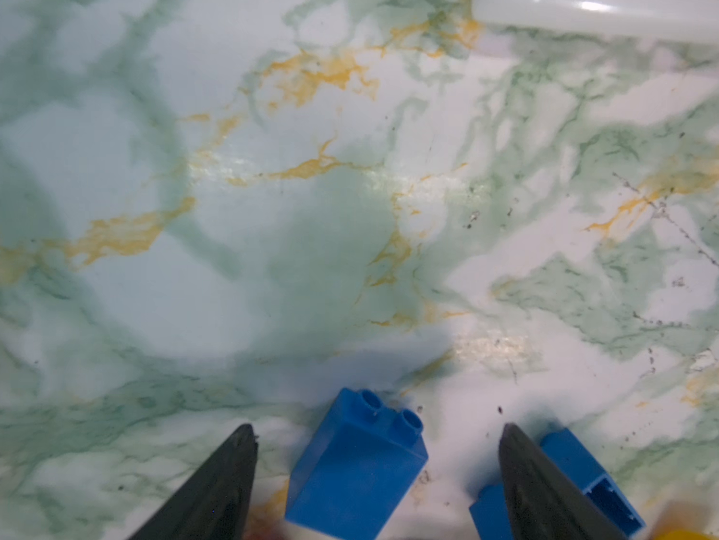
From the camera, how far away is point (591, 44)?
90 millimetres

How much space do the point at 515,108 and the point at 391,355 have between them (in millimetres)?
83

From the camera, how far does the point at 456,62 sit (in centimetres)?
8.9

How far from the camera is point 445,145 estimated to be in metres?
0.10

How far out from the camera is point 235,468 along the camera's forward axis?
8.7cm

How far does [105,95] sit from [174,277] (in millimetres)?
47

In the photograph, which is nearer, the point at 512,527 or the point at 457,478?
the point at 512,527

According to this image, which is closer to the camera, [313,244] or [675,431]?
[313,244]

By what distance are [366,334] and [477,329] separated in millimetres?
39

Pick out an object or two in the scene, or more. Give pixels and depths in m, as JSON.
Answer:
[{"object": "tall blue brick", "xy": [356, 468], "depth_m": 0.098}]

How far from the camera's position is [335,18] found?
0.08 metres

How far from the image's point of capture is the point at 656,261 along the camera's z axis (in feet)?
0.36

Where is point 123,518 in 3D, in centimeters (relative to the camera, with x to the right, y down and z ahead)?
(-8.1, 8.0, 12.0)

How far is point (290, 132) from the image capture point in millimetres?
91

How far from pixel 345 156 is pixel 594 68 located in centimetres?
7.9

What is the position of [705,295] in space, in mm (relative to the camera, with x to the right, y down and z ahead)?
(132, 10, 116)

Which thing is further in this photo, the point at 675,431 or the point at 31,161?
the point at 675,431

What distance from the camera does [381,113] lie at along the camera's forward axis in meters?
0.09
